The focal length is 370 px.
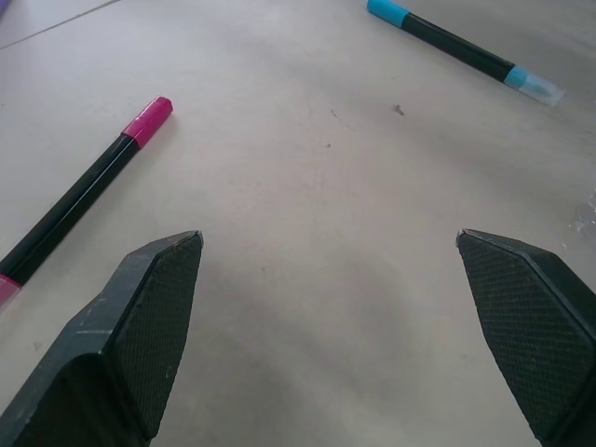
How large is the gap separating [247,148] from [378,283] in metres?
0.095

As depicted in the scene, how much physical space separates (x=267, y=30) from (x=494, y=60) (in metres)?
0.147

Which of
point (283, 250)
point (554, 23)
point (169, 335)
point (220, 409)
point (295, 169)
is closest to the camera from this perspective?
point (169, 335)

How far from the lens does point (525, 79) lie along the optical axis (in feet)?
0.740

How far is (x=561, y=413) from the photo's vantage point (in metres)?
0.061

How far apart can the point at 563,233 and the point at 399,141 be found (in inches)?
3.53

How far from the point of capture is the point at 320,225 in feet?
0.548

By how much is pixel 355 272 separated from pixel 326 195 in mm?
42

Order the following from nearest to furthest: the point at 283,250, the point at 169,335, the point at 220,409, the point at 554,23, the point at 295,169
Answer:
the point at 169,335
the point at 220,409
the point at 283,250
the point at 295,169
the point at 554,23

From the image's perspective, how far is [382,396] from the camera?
0.427ft

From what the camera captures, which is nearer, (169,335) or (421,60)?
(169,335)

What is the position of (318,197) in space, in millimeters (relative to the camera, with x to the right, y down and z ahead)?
(10, -13, 175)

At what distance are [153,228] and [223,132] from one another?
65 millimetres

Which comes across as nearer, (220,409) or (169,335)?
(169,335)

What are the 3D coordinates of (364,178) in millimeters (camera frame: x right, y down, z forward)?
(33, -23, 183)

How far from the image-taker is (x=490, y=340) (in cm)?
8.5

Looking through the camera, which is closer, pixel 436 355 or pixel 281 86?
pixel 436 355

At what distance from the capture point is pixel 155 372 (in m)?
0.068

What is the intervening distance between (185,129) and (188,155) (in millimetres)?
19

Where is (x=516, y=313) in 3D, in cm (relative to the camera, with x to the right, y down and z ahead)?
(4.4, 1.8, 7.4)

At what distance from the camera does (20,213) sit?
16.1 cm

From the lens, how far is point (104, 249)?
15.6 cm

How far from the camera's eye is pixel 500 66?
0.227m
